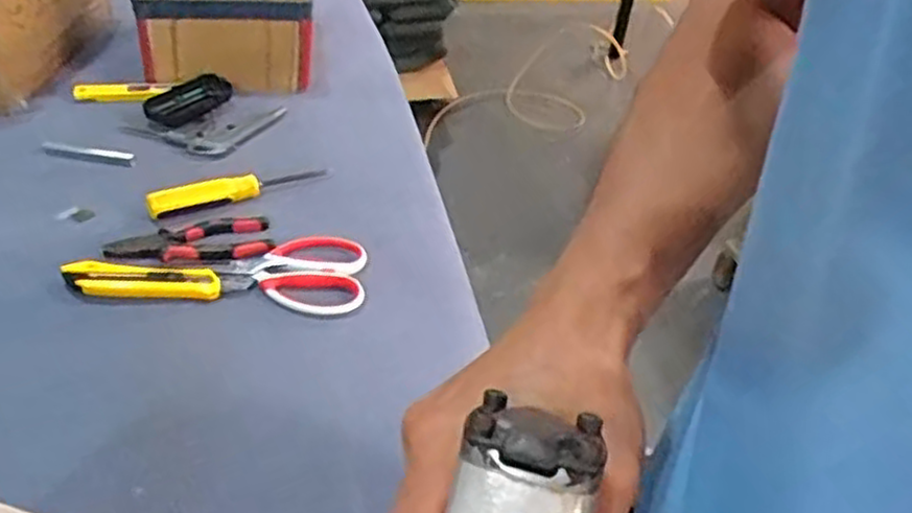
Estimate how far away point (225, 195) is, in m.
0.812
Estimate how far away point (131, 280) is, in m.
0.700
